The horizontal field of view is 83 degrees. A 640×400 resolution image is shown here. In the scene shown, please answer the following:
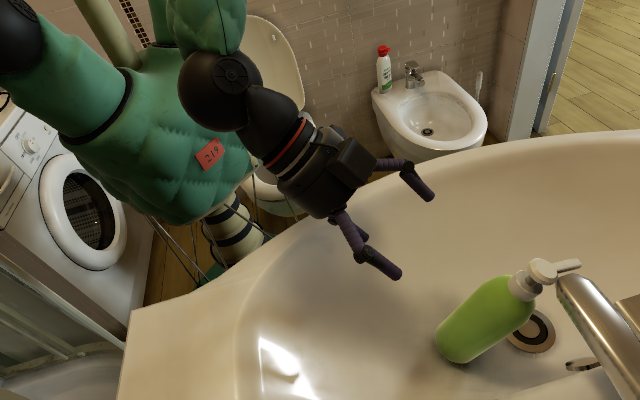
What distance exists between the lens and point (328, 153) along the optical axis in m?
0.336

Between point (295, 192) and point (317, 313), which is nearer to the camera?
point (295, 192)

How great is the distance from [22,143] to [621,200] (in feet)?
4.904

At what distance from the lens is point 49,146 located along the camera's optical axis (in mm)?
1256

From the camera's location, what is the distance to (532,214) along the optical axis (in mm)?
545

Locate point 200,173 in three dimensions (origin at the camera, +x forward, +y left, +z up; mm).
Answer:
(713, 234, 52)

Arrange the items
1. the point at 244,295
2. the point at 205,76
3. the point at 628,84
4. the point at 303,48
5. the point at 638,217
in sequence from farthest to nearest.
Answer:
1. the point at 628,84
2. the point at 303,48
3. the point at 638,217
4. the point at 244,295
5. the point at 205,76

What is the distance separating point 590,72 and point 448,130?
1.280 m

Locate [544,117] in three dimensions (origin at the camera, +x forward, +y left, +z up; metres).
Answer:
(1.779, -1.096, 0.403)

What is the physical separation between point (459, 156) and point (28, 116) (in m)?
1.349

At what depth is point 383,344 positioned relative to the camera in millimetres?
479

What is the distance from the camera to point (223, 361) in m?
0.411

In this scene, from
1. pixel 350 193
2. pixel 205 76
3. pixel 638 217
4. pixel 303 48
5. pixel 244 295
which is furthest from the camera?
pixel 303 48

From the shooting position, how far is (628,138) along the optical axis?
52.8 cm

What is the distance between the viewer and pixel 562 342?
455 mm

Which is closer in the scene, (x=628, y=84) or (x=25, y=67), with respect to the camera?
(x=25, y=67)

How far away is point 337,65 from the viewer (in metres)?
1.557

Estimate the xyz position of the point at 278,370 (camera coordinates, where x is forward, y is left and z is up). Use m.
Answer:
(0.420, 0.048, -0.197)

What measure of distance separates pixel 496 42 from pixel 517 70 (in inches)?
6.99

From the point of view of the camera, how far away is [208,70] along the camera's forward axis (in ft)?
0.982

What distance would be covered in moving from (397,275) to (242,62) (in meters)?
0.246

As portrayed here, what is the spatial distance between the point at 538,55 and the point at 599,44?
1.246m

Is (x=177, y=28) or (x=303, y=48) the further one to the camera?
(x=303, y=48)
